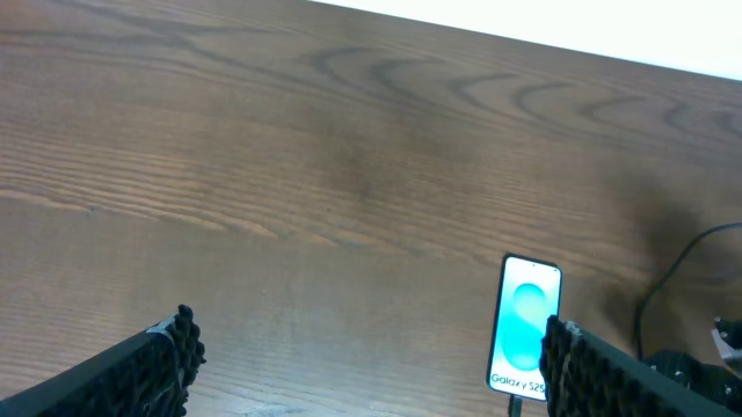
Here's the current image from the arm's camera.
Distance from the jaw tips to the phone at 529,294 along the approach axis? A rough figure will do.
Approx. 0.29 m.

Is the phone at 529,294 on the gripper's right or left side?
Right for the phone at 529,294.

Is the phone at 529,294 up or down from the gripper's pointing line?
Move down.

